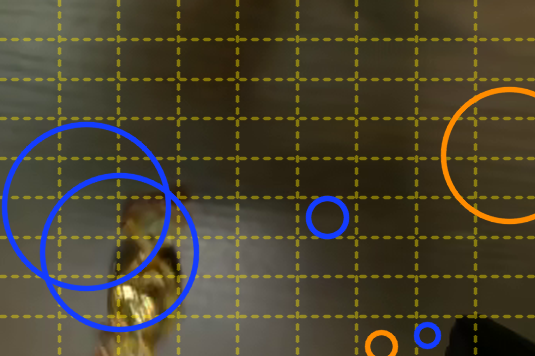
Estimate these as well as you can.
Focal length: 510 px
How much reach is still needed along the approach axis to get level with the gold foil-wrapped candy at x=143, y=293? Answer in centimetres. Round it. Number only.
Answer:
3
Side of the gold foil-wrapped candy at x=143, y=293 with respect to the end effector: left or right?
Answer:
left
